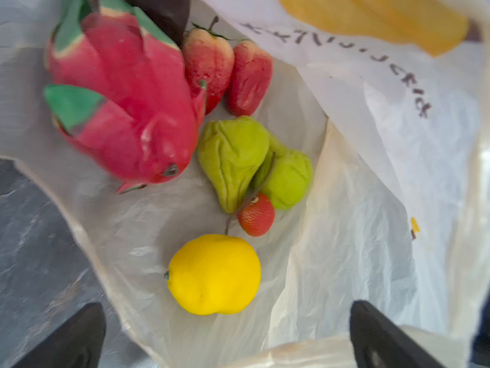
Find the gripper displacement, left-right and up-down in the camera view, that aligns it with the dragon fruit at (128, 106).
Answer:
That's 2.0 inches to the left and 2.3 inches up.
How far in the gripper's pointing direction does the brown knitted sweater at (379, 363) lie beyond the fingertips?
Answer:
This photo doesn't show any brown knitted sweater.
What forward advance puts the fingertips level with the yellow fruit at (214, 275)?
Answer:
I'd say 3.3 inches.
